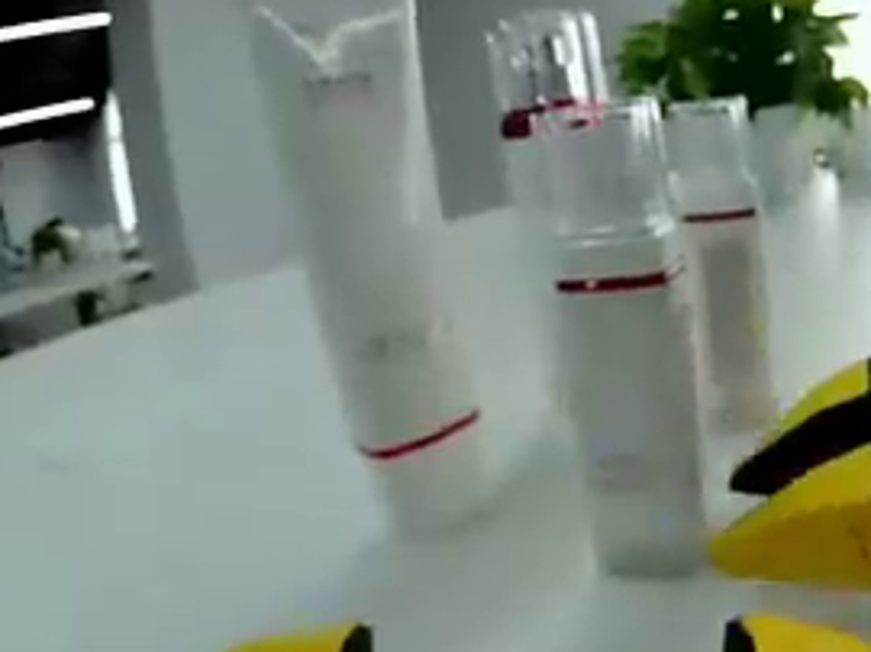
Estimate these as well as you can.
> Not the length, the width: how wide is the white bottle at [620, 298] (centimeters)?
3.2 centimeters.
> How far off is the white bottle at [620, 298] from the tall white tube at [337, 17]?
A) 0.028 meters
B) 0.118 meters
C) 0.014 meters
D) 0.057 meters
B
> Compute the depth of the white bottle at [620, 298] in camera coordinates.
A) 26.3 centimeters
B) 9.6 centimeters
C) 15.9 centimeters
C
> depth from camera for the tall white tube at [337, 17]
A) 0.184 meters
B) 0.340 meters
A
